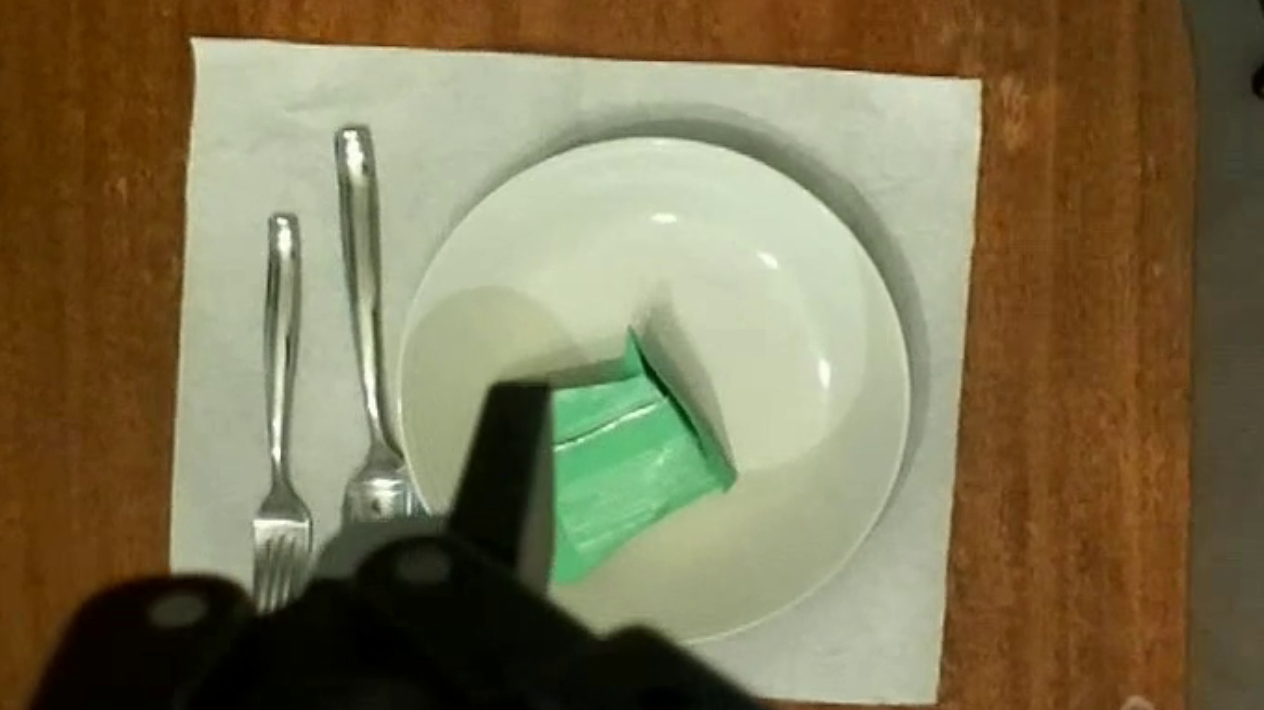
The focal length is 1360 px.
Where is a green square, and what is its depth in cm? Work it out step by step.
Pixel: (638, 461)
Endpoints: (552, 399), (646, 528)
Apparent size = sqrt((646 - 552)^2 + (528 - 399)^2) = 160 px
True size: about 7.0 cm
Distance = focal length * true size / apparent size = 1360 * 7.0 / 160 = 59.5 cm
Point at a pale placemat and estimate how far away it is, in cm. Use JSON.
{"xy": [257, 138], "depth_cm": 61.2}
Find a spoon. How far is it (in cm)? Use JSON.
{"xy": [363, 303], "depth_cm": 60.8}
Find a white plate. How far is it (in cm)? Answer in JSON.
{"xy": [798, 361], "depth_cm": 59.6}
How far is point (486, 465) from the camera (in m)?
0.14
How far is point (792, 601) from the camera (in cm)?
59.0
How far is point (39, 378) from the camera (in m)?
0.63
